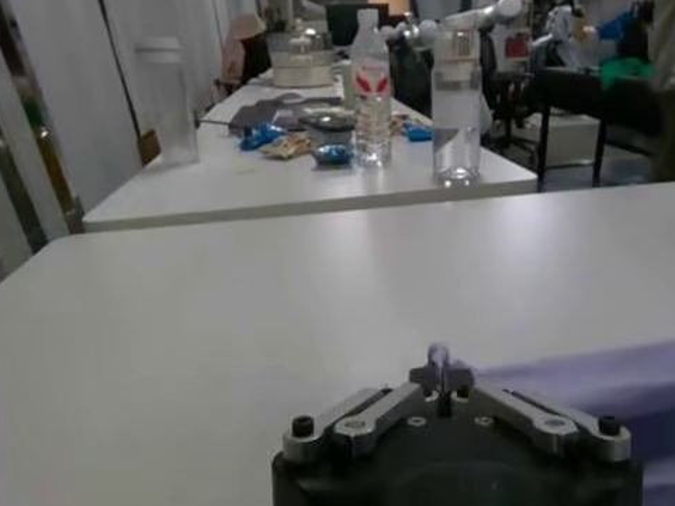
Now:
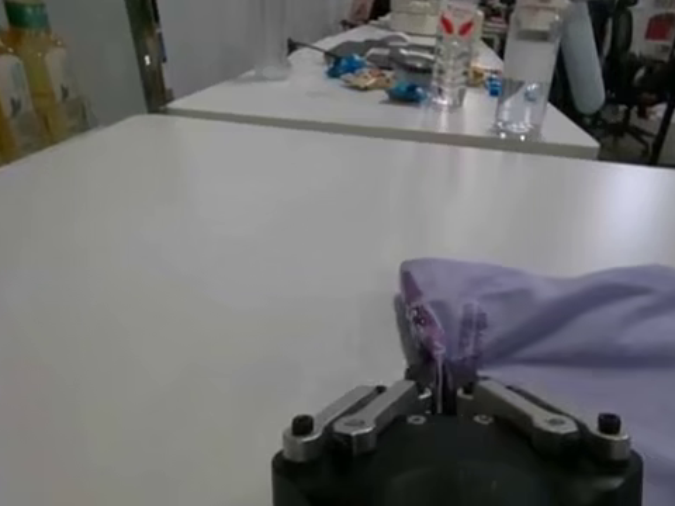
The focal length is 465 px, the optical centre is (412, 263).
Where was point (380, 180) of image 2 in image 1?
[362, 261]
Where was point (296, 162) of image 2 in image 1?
[265, 259]
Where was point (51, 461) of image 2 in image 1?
out of view
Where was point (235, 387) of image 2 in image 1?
out of view
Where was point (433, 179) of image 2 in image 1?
[412, 247]
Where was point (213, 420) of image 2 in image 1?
out of view
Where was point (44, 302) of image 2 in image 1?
out of view
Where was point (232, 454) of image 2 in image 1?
out of view
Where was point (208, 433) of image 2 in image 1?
out of view
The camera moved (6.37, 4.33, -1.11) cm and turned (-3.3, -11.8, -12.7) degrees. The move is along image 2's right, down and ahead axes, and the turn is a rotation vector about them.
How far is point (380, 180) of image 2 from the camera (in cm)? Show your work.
In image 1: (362, 261)
Lens distortion: small
With the camera's turn undone = (362, 261) rotated by (3.3, 11.8, 12.7) degrees = (462, 234)
Disparity in x = 462 - 380 = 82 px
Pixels from centre = 462 - 412 = 50 px
Depth = (focal length * move right - pixels from centre * move ahead) / disparity = (465 * 6.37 - 50 * (-1.11)) / 82 = (2962.05 - (-55.5)) / 82 = 3017.55 / 82 = 36.8 cm
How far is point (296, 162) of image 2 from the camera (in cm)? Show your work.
In image 1: (265, 259)
Lens distortion: small
With the camera's turn undone = (265, 259) rotated by (3.3, 11.8, 12.7) degrees = (371, 212)
Disparity in x = 371 - 296 = 75 px
Pixels from centre = 371 - 412 = -41 px
Depth = (focal length * move right - pixels from centre * move ahead) / disparity = (465 * 6.37 - (-41) * (-1.11)) / 75 = (2962.05 - 45.51) / 75 = 2916.54 / 75 = 38.9 cm
